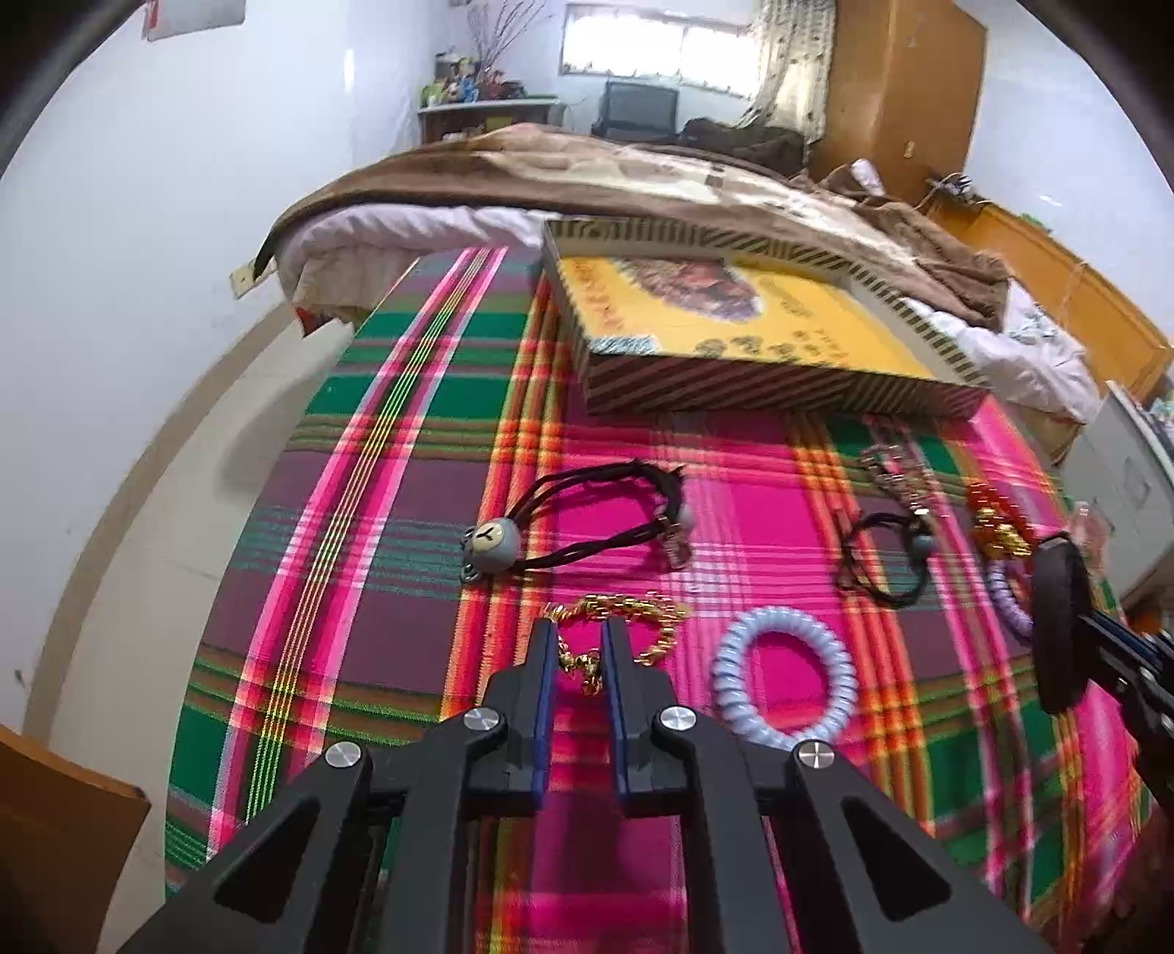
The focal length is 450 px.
Q1. Using a camera-centered coordinate system with x forward, y left, z up, where is the grey bead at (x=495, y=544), in millimetres?
A1. (148, 29, -10)

